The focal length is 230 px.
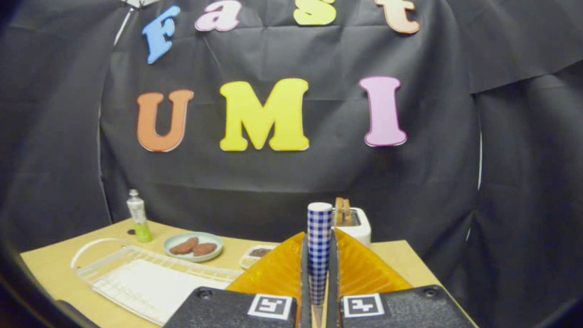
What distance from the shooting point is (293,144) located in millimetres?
804

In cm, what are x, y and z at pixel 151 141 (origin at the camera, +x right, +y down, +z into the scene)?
(-61.4, -9.5, 85.9)

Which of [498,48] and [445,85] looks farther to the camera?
[445,85]

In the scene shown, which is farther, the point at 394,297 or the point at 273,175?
the point at 273,175

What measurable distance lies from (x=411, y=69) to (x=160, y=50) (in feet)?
3.669

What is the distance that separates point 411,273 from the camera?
0.452 m

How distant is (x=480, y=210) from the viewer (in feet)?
2.151

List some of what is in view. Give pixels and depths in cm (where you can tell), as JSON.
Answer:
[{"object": "white toaster", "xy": [352, 223], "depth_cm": 53.2}, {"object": "white wire rack", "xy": [142, 282]}, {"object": "pale green dish", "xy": [193, 246], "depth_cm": 64.6}, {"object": "wooden table", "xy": [50, 269]}, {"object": "ribbed amber plate", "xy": [276, 273]}, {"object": "spoon", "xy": [319, 225]}]

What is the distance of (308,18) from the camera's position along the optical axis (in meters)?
0.760

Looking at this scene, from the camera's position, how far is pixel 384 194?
77.4cm

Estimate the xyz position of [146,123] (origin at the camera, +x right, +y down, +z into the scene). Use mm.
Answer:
(-652, -183, 854)

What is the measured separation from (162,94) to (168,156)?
0.311 m

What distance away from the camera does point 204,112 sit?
83.1 cm

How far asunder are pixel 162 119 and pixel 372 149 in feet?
2.821

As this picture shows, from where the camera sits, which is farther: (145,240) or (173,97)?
(173,97)

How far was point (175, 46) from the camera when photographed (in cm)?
81.9

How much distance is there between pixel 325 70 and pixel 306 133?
11.14 inches

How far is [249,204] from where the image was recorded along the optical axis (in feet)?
2.731
